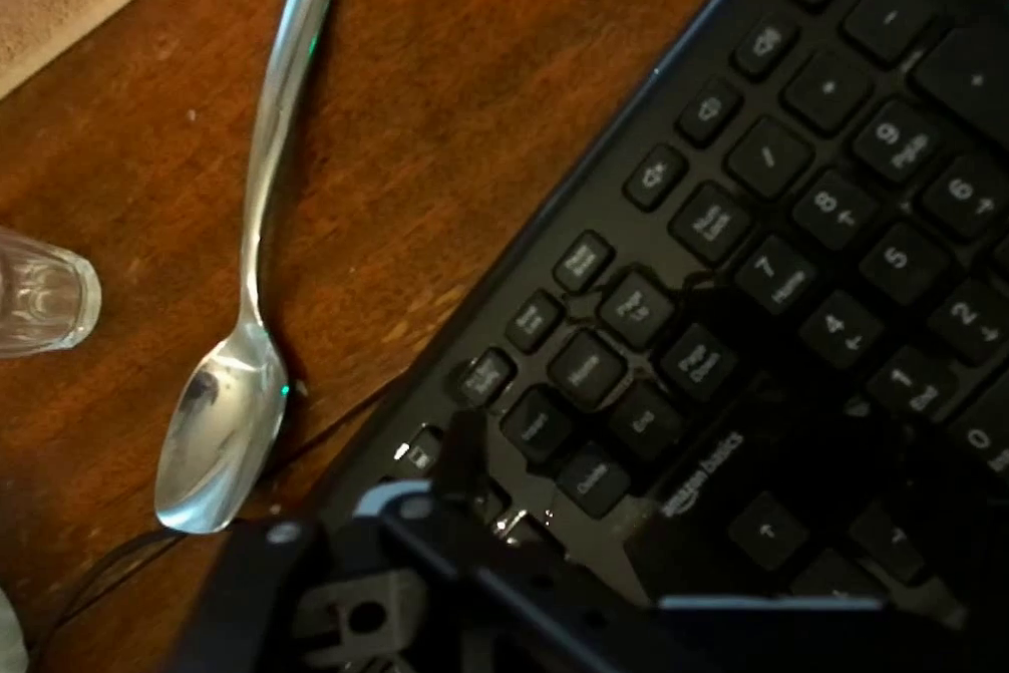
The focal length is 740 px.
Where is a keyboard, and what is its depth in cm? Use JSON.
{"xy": [779, 161], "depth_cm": 16.8}
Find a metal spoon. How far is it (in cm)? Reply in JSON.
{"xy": [222, 426], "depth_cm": 22.1}
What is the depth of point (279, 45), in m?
0.23
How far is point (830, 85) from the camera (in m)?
0.17
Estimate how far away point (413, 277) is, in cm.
21.9
